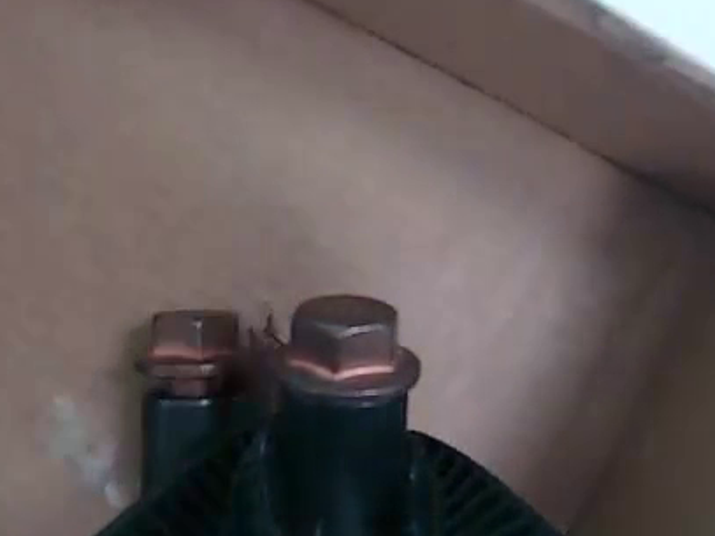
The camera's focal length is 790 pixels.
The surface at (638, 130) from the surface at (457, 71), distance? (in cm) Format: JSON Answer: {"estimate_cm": 3.7}
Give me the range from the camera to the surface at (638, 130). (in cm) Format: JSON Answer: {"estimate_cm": 14.8}
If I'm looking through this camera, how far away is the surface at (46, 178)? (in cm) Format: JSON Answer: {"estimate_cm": 16.1}
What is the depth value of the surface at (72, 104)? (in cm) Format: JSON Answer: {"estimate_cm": 16.1}
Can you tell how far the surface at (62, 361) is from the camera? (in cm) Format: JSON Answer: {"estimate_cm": 16.2}
